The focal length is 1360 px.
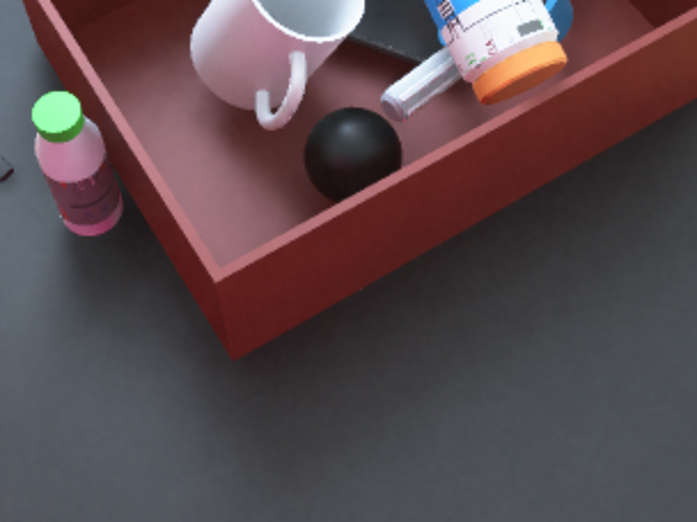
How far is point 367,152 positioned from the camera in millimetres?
887

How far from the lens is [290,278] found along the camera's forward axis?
0.84m

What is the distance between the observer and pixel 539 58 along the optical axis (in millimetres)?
831

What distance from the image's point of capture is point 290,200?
0.94m

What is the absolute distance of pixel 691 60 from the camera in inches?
36.08

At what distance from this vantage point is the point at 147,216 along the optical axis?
36.23 inches

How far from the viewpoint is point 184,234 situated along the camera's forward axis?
0.80m

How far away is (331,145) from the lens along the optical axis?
889mm
